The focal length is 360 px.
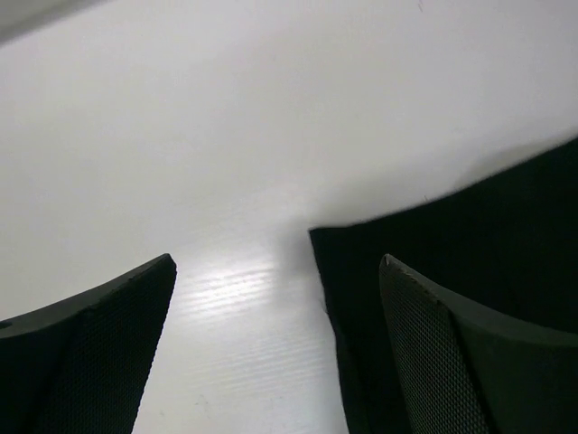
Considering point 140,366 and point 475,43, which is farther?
point 475,43

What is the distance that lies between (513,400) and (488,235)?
22.8 centimetres

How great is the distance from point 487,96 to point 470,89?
13mm

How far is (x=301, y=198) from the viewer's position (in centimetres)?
28.6

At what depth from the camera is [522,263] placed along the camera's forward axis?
0.25 meters

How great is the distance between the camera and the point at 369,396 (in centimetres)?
26.5

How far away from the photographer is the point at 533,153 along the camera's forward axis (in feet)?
0.86

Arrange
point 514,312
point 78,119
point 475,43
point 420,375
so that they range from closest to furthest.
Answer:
point 420,375 → point 514,312 → point 475,43 → point 78,119

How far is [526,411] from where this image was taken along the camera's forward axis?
0.06 metres

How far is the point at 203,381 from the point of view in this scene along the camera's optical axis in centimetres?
28.8

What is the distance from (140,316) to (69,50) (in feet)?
1.05

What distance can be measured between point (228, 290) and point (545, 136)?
10.70 inches

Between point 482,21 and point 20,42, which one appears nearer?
point 482,21

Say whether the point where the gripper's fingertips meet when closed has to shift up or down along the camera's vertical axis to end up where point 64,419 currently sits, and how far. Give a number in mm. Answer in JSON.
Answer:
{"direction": "down", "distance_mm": 27}

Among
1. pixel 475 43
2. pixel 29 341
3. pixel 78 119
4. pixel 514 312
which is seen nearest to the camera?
pixel 29 341

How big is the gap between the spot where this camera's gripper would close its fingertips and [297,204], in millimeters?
140

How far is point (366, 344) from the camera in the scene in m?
0.27

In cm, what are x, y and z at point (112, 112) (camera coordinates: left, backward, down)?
(15.7, -31.3, -9.6)

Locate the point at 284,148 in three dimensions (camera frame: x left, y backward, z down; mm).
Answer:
(4, -290, -58)

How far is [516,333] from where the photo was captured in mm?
69

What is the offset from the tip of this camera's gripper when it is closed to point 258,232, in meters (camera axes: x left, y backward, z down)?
(0.018, -0.139, -0.007)

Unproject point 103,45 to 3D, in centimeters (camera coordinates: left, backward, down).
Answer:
(16.9, -31.9, -15.9)

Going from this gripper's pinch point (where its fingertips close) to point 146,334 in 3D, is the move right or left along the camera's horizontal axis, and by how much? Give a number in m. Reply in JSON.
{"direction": "left", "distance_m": 0.042}

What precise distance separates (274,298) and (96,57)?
10.59 inches

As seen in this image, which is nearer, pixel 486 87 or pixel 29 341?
pixel 29 341

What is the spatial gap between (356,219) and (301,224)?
0.143ft

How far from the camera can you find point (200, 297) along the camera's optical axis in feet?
0.96
